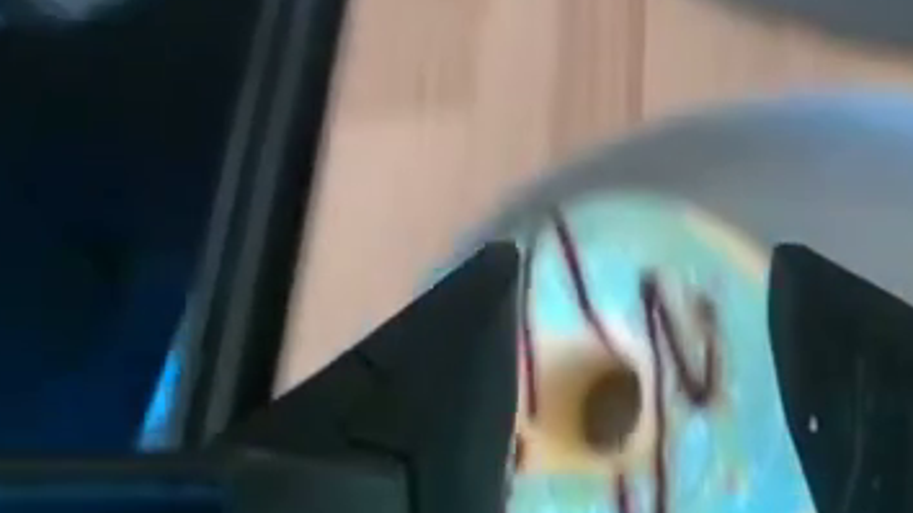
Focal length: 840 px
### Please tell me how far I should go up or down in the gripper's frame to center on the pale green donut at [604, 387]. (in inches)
Down: 1.3 in.

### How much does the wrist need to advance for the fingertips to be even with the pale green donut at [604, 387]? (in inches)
1.1 in.

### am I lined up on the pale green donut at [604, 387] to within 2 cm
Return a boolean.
False

